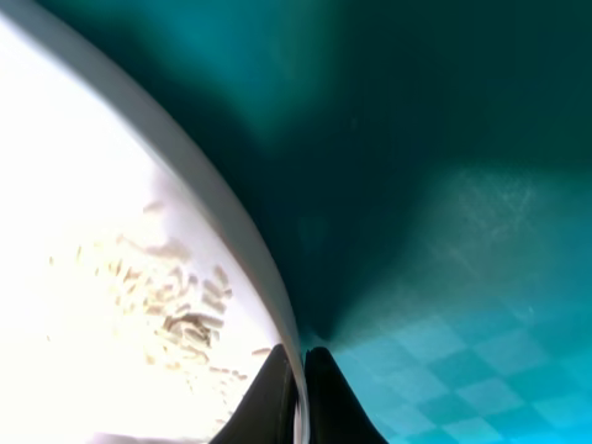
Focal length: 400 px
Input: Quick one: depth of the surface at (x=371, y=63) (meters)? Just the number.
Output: 0.062
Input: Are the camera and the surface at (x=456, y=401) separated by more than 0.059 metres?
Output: Yes.
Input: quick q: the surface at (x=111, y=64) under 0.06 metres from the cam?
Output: No.
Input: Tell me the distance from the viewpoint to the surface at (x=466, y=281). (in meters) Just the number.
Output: 0.082
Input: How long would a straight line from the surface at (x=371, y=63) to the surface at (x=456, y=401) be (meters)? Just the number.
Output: 0.090
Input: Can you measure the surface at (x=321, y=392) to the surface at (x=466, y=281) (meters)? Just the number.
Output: 0.038
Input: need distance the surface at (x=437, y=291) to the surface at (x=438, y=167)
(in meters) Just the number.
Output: 0.030
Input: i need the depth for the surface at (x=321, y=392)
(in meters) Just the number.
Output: 0.069
